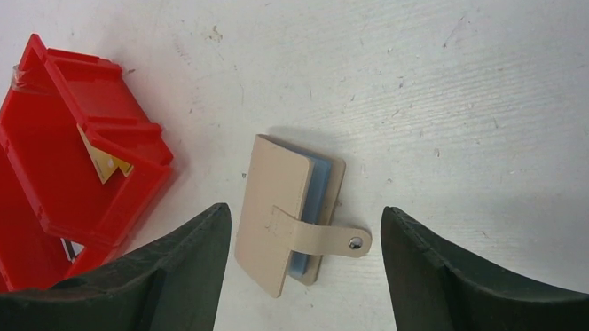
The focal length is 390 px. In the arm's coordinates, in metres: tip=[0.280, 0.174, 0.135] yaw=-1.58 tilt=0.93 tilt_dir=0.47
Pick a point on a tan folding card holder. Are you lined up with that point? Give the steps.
Tan folding card holder: at (274, 234)
Spot straight below the gripper: (407, 178)
Gap right in the picture ≈ -0.087 m
Gap up in the picture ≈ -0.043 m
Picture right, in the arm's axes = (cos(yaw), sin(yaw)) = (cos(-1.58), sin(-1.58)) = (-0.009, -1.000)
Picture up, in the arm's axes = (-sin(yaw), cos(yaw)) = (1.000, -0.009)
Move = gap right · picture right + gap up · picture up = -0.087 · (-0.009, -1.000) + (-0.043) · (1.000, -0.009) = (-0.042, 0.087) m
Target = tip + move = (0.280, 0.174) + (-0.042, 0.087) = (0.238, 0.261) m
Distance to move = √((-0.042)² + 0.087²) = 0.097 m
Lined up (within 0.02 m)? 0.097 ≥ 0.02, so no
